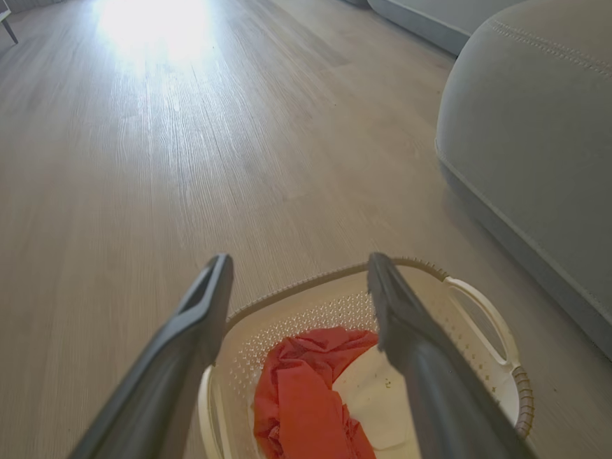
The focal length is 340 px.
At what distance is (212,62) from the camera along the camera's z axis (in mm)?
1341

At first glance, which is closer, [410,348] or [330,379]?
[410,348]

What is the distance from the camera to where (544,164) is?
0.406 m

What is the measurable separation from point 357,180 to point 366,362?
42.7 cm

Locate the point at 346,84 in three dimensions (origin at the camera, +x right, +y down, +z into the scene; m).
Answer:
(0.130, -0.470, 1.100)

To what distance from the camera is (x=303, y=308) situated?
1.418ft

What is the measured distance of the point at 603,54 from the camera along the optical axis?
13.25 inches

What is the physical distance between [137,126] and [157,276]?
626 millimetres

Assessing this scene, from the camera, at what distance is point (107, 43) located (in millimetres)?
1668

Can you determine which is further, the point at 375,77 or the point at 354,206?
the point at 375,77

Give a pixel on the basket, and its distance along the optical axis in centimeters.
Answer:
[285,297], 40.7 centimeters

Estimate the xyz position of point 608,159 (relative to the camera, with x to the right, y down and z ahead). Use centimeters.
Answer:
(30.6, -7.1, 33.4)

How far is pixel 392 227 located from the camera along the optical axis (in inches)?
26.20

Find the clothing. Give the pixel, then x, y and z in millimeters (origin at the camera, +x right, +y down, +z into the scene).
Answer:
[306, 407], at (0, 202, 393)

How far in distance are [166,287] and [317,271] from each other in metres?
0.275

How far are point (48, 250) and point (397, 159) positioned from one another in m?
0.799

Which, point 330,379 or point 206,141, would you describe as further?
point 206,141

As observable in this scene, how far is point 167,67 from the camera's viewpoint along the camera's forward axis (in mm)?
1358

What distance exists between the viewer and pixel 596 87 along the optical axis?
33.5cm
